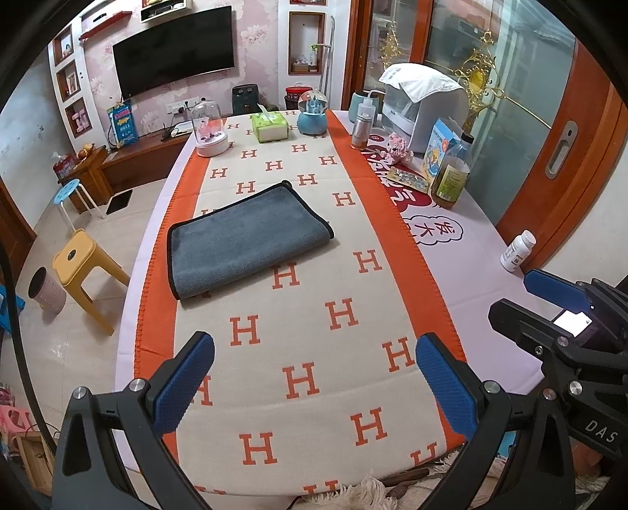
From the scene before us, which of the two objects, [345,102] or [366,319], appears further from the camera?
[345,102]

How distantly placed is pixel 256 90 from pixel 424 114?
1.607 m

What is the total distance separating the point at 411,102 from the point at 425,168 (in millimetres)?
225

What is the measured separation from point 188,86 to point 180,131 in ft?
1.534

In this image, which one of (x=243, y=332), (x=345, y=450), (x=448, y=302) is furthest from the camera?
(x=448, y=302)

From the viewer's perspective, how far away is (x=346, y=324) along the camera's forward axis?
14.03 inches

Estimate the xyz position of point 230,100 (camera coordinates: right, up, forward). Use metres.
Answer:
(-0.747, 1.496, 1.717)

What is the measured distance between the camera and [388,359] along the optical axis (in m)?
0.324

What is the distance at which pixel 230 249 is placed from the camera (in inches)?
16.28

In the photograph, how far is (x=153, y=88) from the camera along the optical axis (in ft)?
4.472

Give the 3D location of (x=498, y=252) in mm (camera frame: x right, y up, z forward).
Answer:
(458, 33, 467)

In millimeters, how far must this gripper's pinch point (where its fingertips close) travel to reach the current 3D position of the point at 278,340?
225

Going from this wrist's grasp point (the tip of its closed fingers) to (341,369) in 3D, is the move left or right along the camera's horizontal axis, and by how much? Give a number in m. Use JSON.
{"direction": "right", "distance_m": 0.041}

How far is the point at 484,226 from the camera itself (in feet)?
1.700

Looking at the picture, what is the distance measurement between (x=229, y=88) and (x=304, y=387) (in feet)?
7.561

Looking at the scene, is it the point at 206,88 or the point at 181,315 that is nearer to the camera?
the point at 181,315

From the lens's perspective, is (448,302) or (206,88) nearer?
(448,302)

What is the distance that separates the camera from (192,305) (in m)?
0.360

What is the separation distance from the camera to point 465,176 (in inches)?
17.97

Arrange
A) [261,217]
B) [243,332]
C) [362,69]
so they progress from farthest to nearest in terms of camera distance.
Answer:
1. [362,69]
2. [261,217]
3. [243,332]

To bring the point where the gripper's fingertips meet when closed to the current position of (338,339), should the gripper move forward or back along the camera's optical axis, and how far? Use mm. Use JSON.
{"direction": "forward", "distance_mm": 211}

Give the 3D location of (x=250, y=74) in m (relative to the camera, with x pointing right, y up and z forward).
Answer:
(-0.540, 1.662, 1.560)

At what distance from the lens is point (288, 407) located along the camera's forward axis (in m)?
0.281

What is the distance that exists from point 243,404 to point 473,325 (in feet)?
1.307

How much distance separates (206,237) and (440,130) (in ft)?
2.064

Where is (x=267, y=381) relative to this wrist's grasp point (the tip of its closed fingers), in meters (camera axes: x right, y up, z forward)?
(-0.062, -0.124, 0.170)

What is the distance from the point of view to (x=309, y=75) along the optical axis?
1.603 metres
